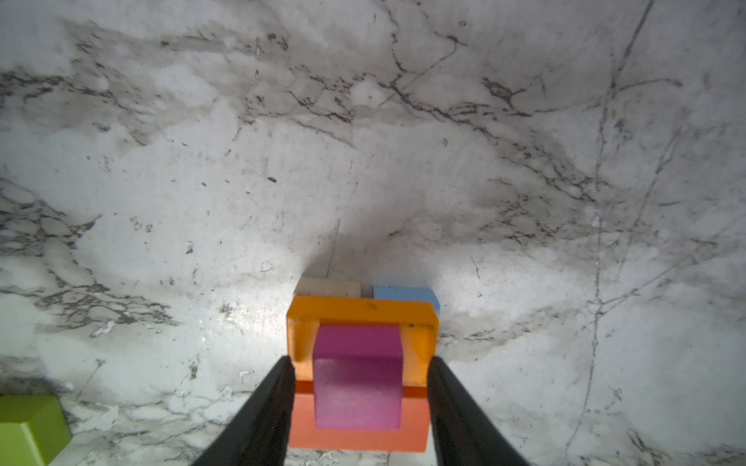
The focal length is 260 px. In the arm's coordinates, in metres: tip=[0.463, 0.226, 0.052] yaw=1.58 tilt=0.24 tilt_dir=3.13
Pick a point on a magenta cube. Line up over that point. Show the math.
Magenta cube: pixel (358, 360)
Spot straight below the gripper: (359, 373)
Offset right in the picture ≈ -0.001 m
Offset up in the picture ≈ 0.013 m
Picture right, in the arm's axes = (cos(yaw), sin(yaw)) = (cos(1.58), sin(1.58)) = (-0.009, 1.000)
Picture up, in the arm's axes = (-sin(yaw), cos(yaw)) = (-1.000, -0.009)
Move = offset right · picture right + offset up · picture up = -0.001 · (-0.009, 1.000) + 0.013 · (-1.000, -0.009) = (-0.013, -0.001) m
New position = tip + move = (0.463, 0.226) + (-0.013, -0.001) = (0.450, 0.225) m
Distance to move = √((-0.013)² + (-0.001)²) = 0.013 m
Lined up already (within 0.02 m)? 0.013 < 0.02, so yes
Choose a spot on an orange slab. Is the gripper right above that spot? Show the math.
Orange slab: pixel (312, 311)
Spot straight below the gripper: (359, 373)
Offset right in the picture ≈ -0.018 m
Offset up in the picture ≈ 0.018 m
Picture right, in the arm's axes = (cos(yaw), sin(yaw)) = (cos(1.58), sin(1.58)) = (-0.009, 1.000)
Picture up, in the arm's axes = (-sin(yaw), cos(yaw)) = (-1.000, -0.009)
Move = offset right · picture right + offset up · picture up = -0.018 · (-0.009, 1.000) + 0.018 · (-1.000, -0.009) = (-0.018, -0.018) m
New position = tip + move = (0.463, 0.226) + (-0.018, -0.018) = (0.445, 0.208) m
Distance to move = √((-0.018)² + (-0.018)²) = 0.025 m
Lined up (within 0.02 m)? 0.025 ≥ 0.02, so no
